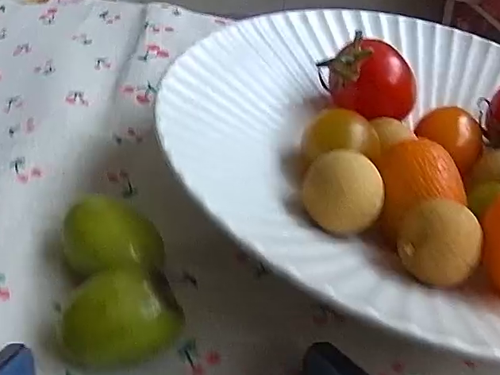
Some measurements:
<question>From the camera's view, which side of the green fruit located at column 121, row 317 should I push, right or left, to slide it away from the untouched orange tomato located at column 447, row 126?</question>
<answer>right</answer>
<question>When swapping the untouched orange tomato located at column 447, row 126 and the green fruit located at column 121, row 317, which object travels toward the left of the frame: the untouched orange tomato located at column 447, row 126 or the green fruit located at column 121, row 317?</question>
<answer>the untouched orange tomato</answer>
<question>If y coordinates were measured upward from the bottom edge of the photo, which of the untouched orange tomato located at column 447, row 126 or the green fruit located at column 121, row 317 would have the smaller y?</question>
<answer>the green fruit</answer>
